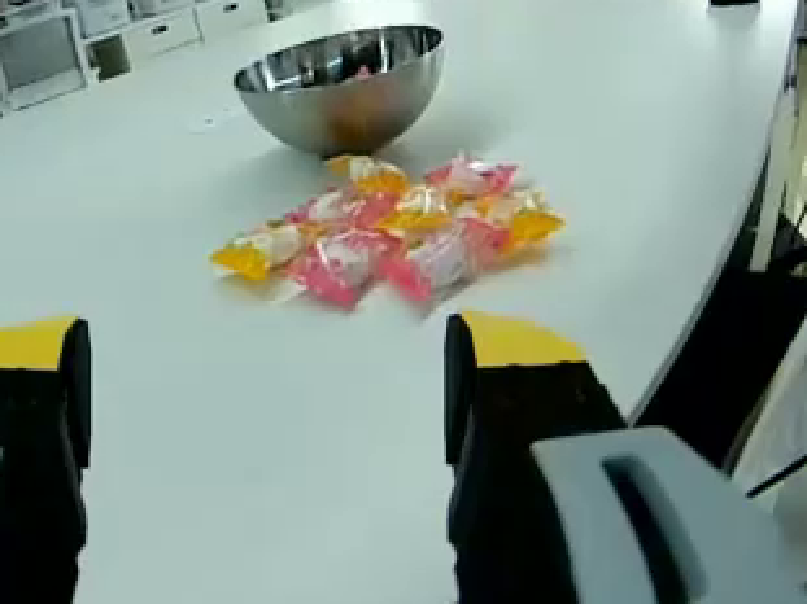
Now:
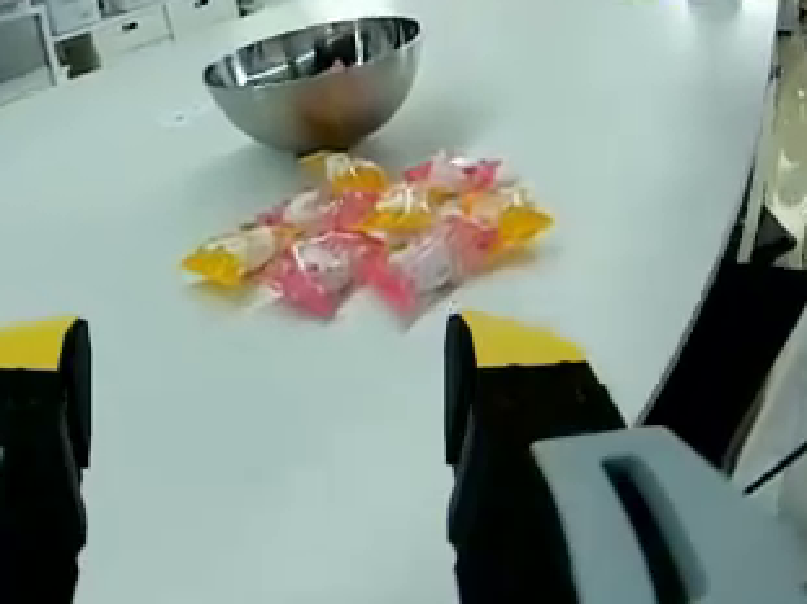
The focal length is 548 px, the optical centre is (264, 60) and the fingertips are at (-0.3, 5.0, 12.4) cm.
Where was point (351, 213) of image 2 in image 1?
[372, 213]
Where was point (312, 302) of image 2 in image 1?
[335, 295]
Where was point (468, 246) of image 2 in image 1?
[482, 245]
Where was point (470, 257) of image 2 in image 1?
[484, 255]
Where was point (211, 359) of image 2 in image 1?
[236, 347]
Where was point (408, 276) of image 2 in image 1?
[424, 272]
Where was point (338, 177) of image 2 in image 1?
[361, 179]
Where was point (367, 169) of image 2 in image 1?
[389, 172]
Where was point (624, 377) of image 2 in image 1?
[623, 377]
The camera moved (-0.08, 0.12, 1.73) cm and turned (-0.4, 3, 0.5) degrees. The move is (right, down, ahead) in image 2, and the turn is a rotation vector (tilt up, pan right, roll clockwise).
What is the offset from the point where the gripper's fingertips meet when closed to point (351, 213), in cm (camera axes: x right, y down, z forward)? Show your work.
In image 1: (372, 213)
Lens distortion: small
Corrected for the turn = (372, 213) rotated by (0.4, -3, -0.5) degrees = (344, 207)
Disparity in x = 344 - 351 = -7 px, too small to triangulate
Depth ≈ 32.7 cm
Right of the camera ≈ 5.4 cm
Down from the camera ≈ 9.5 cm
From the fingertips = (right, down, depth) - fingertips = (5.4, 9.5, 32.7) - (-0.3, 5.0, 12.4) = (5.7, 4.5, 20.3) cm
Would the fingertips close on that exact spot? no
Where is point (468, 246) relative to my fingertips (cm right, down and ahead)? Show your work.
In image 1: (482, 245)
Lens distortion: too large to triangulate
Depth ≈ 26.6 cm
Right of the camera ≈ 10.9 cm
Down from the camera ≈ 9.9 cm
From the fingertips = (right, down, depth) - fingertips = (10.9, 9.9, 26.6) - (-0.3, 5.0, 12.4) = (11.2, 4.9, 14.2) cm
Would the fingertips close on that exact spot? no
